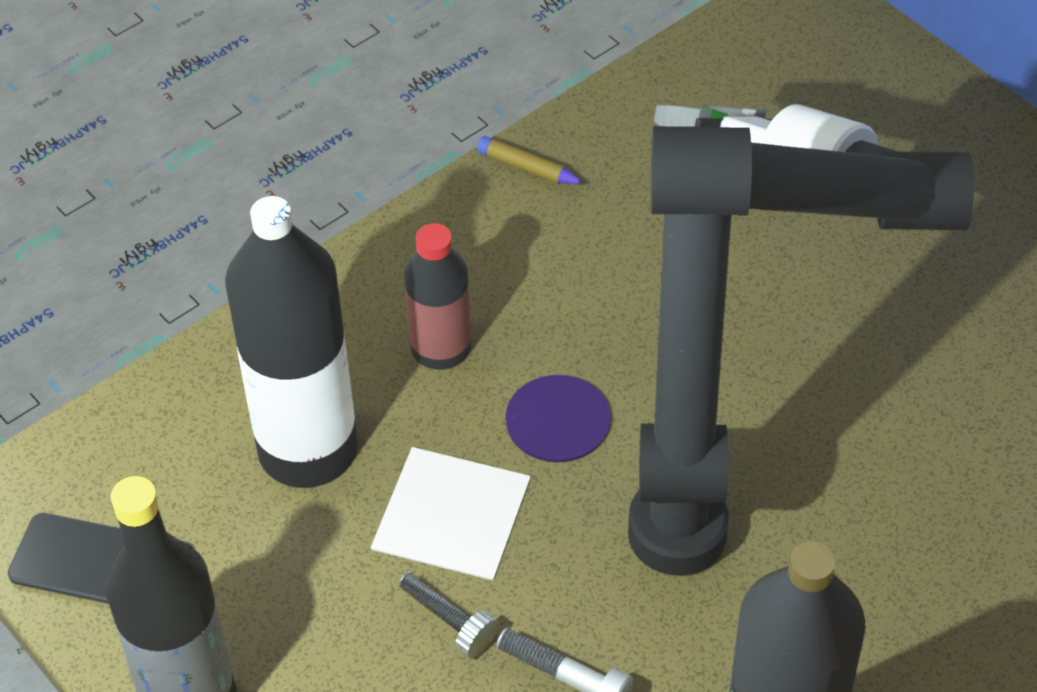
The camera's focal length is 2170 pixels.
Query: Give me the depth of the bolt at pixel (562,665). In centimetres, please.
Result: 173 centimeters
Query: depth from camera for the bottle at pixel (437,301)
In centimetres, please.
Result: 188 centimeters
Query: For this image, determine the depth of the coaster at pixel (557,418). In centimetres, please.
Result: 191 centimeters
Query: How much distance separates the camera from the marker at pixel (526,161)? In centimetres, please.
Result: 209 centimeters
